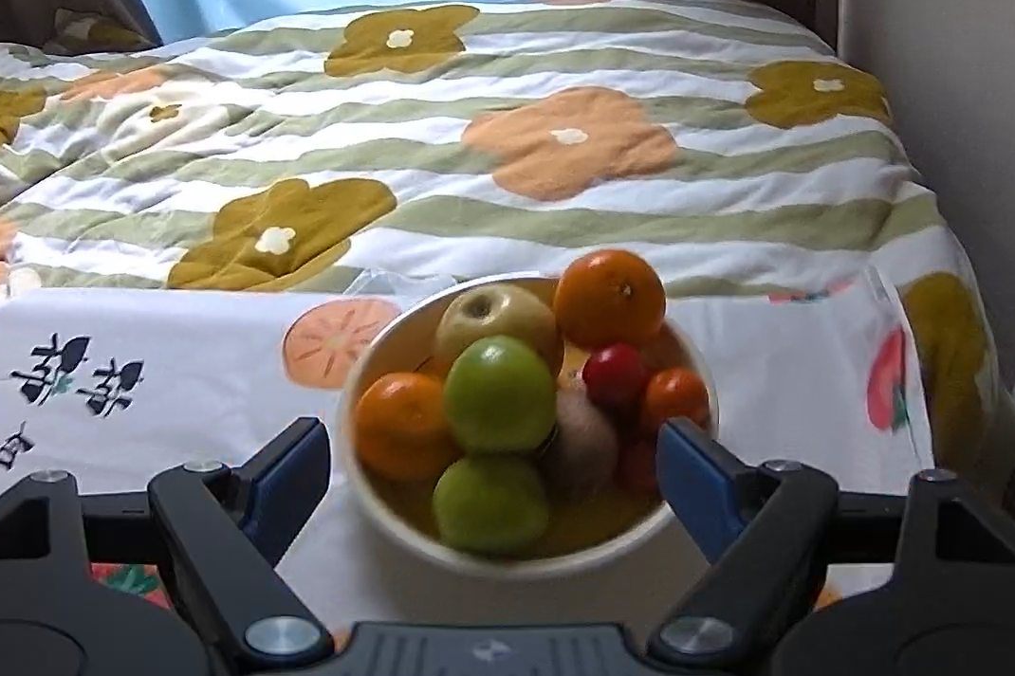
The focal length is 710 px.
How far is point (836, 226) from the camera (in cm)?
74.8
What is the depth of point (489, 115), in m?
1.022
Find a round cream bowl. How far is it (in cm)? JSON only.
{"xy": [696, 359], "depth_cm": 37.5}
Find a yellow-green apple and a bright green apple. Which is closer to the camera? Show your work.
Yellow-green apple: at (492, 317), depth ≈ 37.3 cm
Bright green apple: at (499, 394), depth ≈ 31.6 cm
Depths: 31.6 < 37.3
Closer: bright green apple
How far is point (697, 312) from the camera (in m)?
0.452
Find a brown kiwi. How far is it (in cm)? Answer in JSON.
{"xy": [584, 445], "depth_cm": 32.7}
